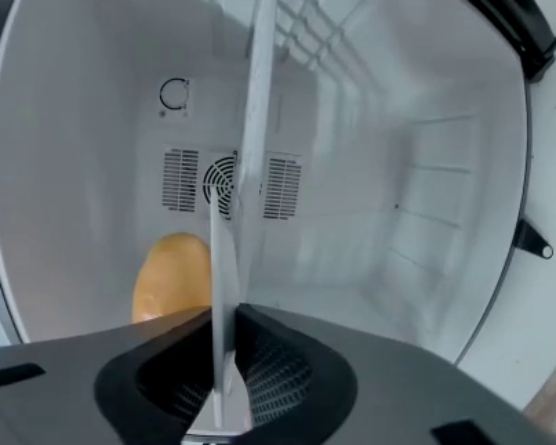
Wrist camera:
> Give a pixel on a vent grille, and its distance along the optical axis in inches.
[229, 185], 10.7 in
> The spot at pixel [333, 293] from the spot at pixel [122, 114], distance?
Roughly 15.9 in.
